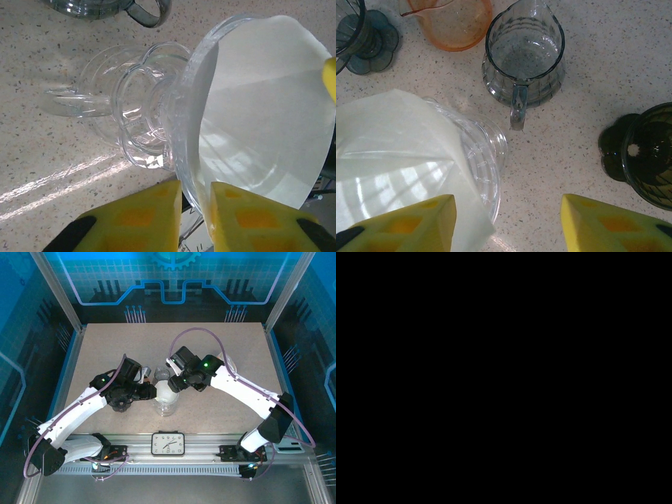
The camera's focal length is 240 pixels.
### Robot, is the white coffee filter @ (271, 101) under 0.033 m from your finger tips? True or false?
False

